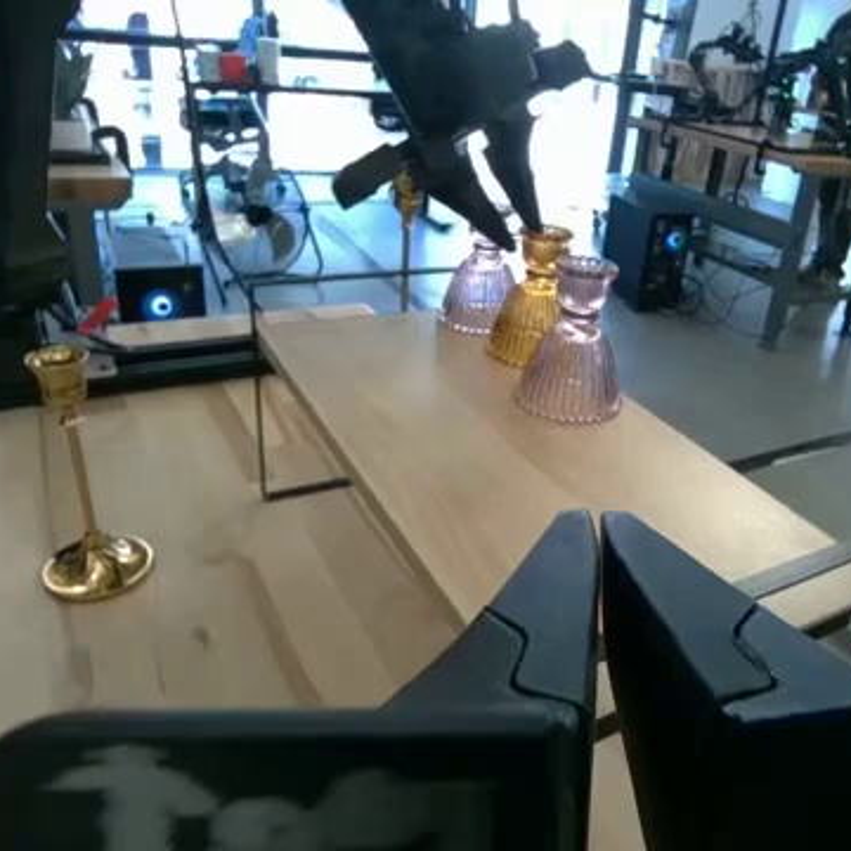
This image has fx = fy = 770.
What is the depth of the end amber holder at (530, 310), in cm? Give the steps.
Actual size ~ 9.8 cm
Opposite edges: (511, 365), (556, 228)
Size in pixels = sqrt((556 - 511)**2 + (365 - 228)**2) = 144 px
Distance from the camera = focal length * actual size / size in pixels = 770 * 9.8 / 144 = 52.4 cm
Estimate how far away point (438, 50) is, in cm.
44.9
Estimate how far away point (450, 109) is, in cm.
46.1
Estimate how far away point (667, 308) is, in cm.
379.3
